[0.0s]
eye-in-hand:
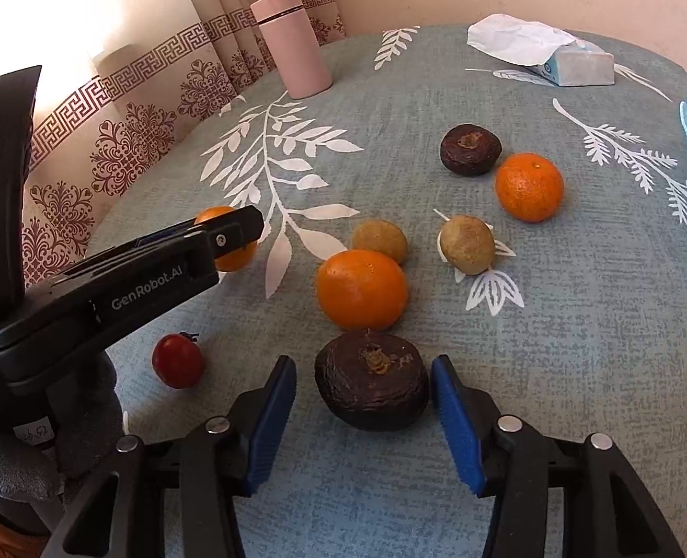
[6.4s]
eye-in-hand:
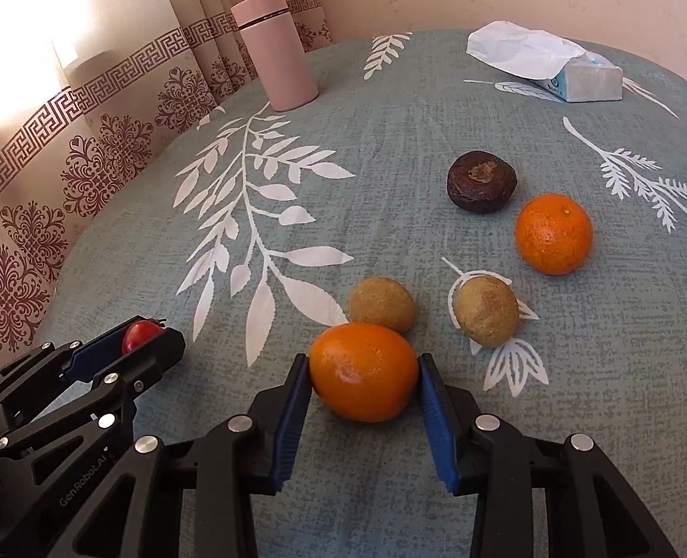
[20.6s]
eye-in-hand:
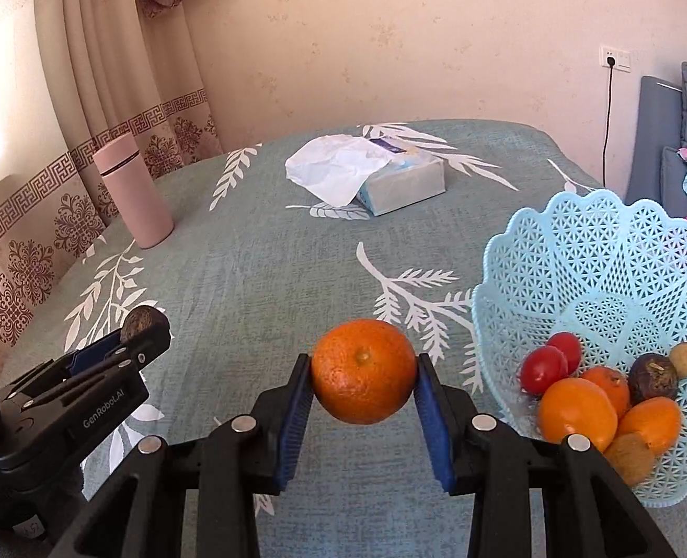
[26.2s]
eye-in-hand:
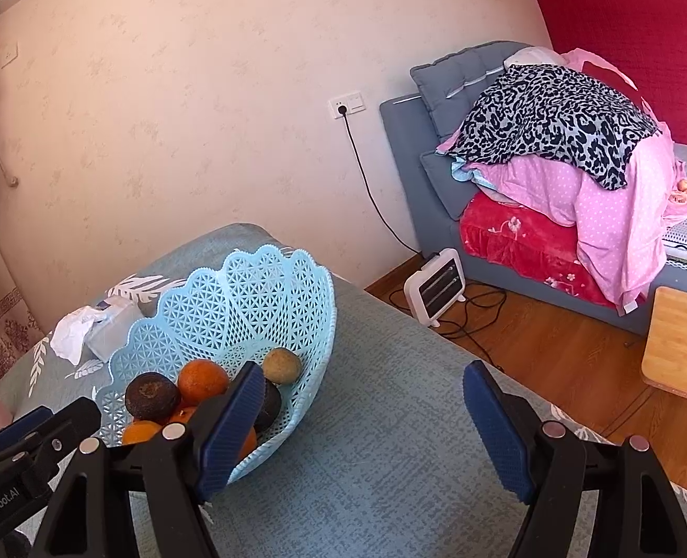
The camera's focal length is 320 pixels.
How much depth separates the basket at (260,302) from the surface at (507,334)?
~32.5 inches

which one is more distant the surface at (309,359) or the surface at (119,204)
The surface at (119,204)

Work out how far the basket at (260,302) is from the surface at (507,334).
~43.2 inches

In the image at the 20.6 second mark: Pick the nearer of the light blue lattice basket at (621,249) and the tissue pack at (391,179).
The light blue lattice basket

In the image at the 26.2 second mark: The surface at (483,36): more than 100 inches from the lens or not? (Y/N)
N

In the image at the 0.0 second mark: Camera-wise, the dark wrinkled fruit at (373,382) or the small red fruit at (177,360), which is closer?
The dark wrinkled fruit

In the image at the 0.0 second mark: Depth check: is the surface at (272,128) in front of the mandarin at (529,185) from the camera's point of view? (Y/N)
N

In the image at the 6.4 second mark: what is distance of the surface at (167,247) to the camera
~9.4 inches

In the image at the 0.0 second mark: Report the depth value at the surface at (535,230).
~6.0 inches

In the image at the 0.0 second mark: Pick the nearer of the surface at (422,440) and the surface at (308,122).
The surface at (422,440)

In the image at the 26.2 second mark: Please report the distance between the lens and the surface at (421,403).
~6.5 inches

